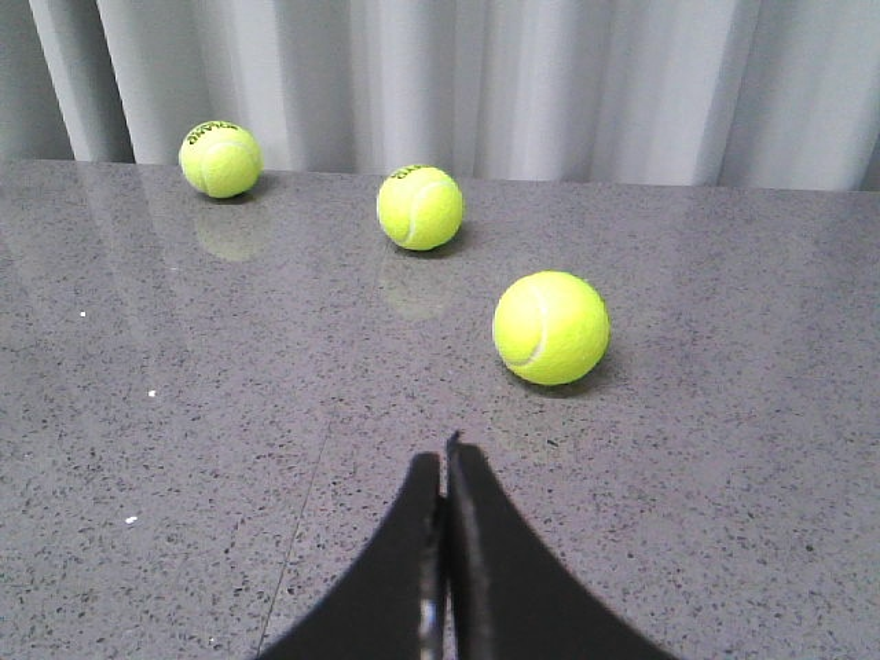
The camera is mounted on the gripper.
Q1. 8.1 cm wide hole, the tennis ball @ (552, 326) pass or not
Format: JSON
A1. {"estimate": true}

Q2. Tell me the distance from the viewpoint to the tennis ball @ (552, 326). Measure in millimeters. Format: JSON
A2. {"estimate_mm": 369}

